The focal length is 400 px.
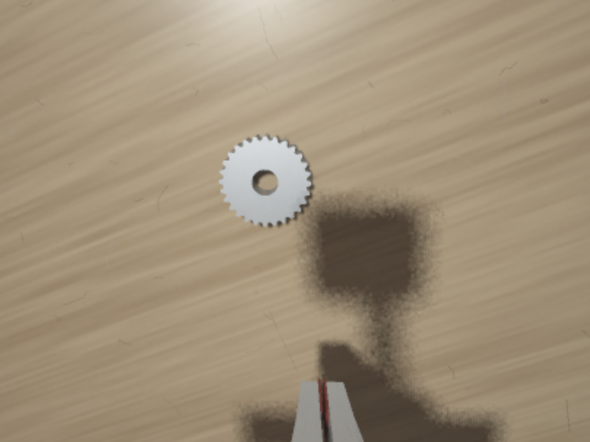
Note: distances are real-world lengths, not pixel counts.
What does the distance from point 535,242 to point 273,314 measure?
4.97 inches

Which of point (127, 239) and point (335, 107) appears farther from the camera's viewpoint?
point (127, 239)

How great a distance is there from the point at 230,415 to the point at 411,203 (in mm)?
148

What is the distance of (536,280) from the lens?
189mm

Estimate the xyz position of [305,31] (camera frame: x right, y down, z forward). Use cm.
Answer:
(0.4, -7.7, 15.8)

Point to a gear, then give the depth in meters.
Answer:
[256,196], 0.168 meters

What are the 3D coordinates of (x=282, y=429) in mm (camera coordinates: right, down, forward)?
(-7, 113, 220)

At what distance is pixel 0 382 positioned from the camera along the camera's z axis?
21.6 cm

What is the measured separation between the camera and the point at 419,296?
0.193 meters

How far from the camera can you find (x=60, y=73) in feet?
0.541

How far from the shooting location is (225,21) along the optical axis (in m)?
0.157

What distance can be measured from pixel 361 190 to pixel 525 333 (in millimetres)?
109

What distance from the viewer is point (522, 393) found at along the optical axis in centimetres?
20.9

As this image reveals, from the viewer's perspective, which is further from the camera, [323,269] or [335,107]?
[323,269]

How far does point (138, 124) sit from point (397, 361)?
169 mm

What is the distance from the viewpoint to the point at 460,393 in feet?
0.688

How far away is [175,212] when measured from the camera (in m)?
0.183
